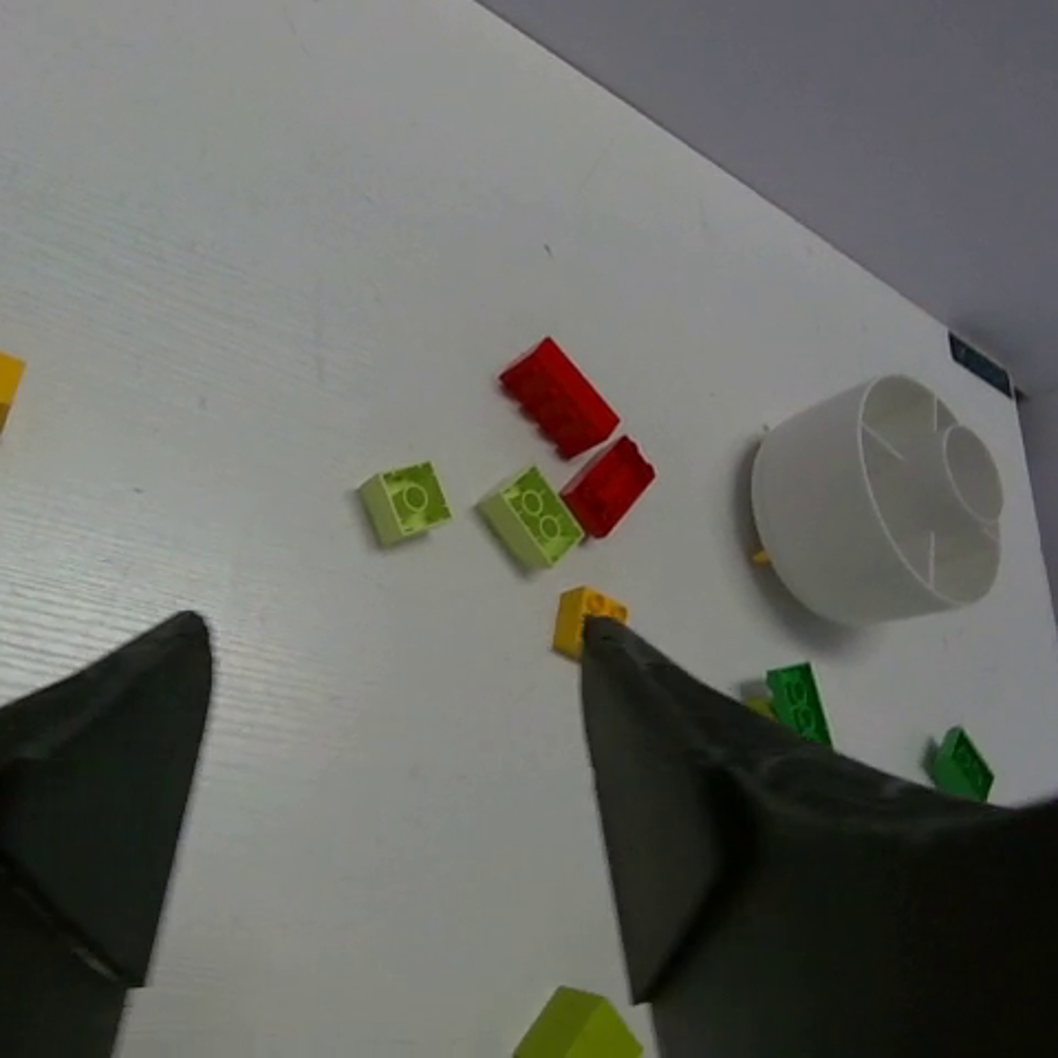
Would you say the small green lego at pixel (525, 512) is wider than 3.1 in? No.
